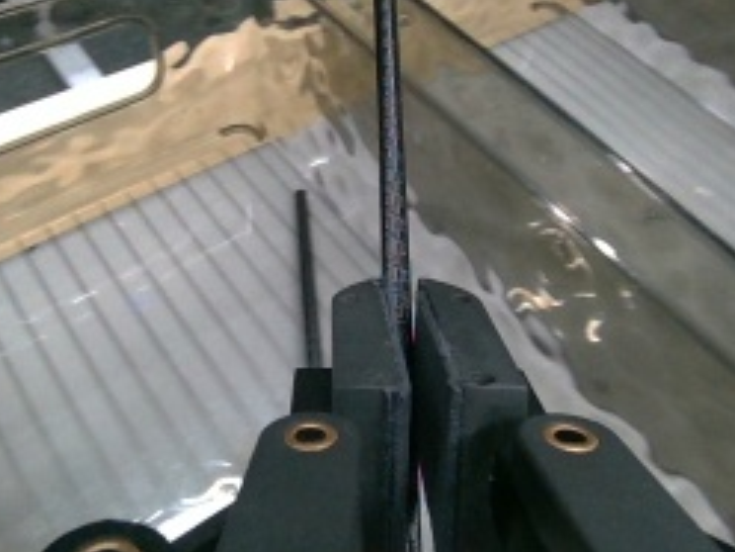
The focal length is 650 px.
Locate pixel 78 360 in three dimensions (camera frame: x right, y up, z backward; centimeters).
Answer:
(-8.9, -2.6, -19.4)

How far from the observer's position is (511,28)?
1.049 feet

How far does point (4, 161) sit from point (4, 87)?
25 mm

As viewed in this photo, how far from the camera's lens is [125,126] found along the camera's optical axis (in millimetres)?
226

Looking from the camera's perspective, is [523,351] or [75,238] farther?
[75,238]

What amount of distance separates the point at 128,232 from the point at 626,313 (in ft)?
0.54

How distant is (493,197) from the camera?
0.17 meters

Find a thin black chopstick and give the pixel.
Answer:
(392, 129)

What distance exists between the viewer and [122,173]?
23.2 centimetres

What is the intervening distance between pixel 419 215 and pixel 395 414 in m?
0.13

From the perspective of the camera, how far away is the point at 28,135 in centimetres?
20.6

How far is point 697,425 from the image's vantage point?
0.15m

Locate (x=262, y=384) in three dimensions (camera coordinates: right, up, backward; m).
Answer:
(-0.032, -0.033, -0.196)

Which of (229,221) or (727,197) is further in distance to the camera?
(727,197)

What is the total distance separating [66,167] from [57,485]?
0.354ft

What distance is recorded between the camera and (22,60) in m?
0.19

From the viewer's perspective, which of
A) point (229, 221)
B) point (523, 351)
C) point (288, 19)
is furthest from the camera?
point (229, 221)

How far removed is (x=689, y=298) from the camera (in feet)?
0.52
